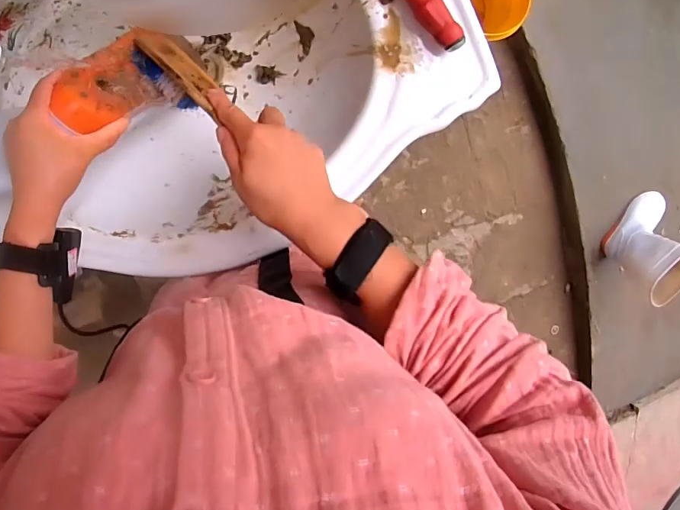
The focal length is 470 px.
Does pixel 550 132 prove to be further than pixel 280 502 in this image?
Yes

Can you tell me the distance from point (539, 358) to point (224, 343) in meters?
0.21

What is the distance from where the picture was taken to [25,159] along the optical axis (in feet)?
0.98

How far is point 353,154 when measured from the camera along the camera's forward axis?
0.46m

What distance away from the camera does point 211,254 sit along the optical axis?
1.539ft

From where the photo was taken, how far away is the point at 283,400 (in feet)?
0.71

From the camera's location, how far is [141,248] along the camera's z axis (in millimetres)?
459

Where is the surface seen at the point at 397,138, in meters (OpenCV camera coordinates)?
(0.061, -0.113, 0.454)

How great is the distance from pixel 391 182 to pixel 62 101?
984 millimetres

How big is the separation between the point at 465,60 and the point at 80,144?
0.36m

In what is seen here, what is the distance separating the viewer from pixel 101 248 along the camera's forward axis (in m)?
0.45

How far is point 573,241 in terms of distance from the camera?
4.053ft

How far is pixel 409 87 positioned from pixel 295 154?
0.512 feet

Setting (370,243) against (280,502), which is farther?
(370,243)

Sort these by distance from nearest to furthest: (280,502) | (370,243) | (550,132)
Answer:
(280,502), (370,243), (550,132)

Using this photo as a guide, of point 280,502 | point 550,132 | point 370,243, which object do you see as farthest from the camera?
point 550,132

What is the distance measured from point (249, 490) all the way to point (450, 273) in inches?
8.49

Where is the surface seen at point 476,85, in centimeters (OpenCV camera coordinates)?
(14.6, -16.5, 43.6)

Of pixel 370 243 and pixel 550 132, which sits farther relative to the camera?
pixel 550 132

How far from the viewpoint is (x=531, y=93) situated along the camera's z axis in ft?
3.76

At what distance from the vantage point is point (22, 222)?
0.989ft

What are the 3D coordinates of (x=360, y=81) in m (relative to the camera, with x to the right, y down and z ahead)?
(0.029, -0.170, 0.449)

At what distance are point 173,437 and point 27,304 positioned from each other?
0.668 ft
